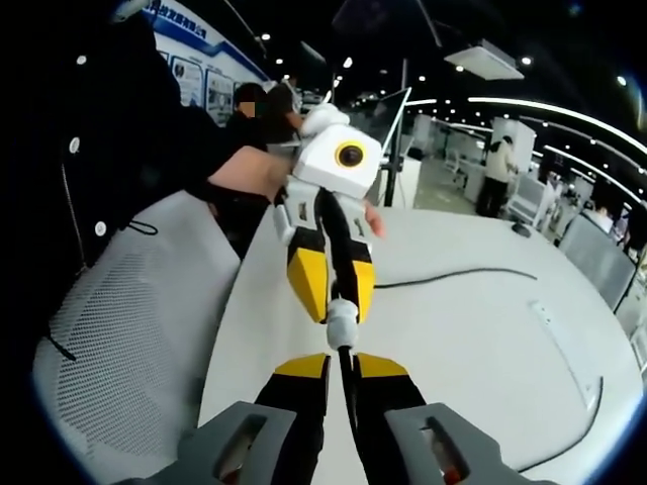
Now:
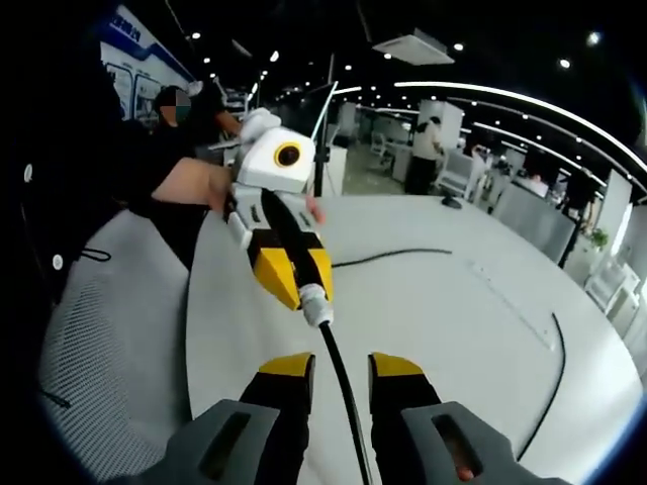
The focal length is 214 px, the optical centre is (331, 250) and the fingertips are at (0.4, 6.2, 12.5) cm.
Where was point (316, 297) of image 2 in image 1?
[344, 317]
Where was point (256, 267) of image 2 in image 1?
[290, 266]
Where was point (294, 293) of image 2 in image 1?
[322, 305]
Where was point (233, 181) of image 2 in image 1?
[288, 174]
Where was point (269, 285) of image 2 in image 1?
[298, 289]
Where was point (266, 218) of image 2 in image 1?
[315, 218]
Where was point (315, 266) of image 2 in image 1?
[356, 281]
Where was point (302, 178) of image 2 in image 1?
[365, 183]
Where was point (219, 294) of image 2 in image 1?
[265, 288]
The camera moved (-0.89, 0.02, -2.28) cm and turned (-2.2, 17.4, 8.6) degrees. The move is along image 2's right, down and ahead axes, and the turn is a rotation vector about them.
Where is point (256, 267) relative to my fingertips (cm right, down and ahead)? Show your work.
Same point in image 1: (290, 266)
Lens distortion: too large to triangulate
Estimated depth: about 15.8 cm
Right of the camera: about -5.8 cm
Down from the camera: about 1.3 cm
Offset = (right, down, depth) - fingertips = (-5.8, 1.3, 15.8) - (0.4, 6.2, 12.5) = (-6.2, -4.9, 3.3) cm
Is that point where the fingertips would close? no
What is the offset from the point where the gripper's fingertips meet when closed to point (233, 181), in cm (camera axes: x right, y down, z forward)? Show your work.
Same point in image 1: (288, 174)
Lens distortion: too large to triangulate
Estimated depth: about 21.4 cm
Right of the camera: about -11.1 cm
Down from the camera: about -7.8 cm
Offset = (right, down, depth) - fingertips = (-11.1, -7.8, 21.4) - (0.4, 6.2, 12.5) = (-11.5, -14.0, 8.9) cm
Is that point where the fingertips would close? no
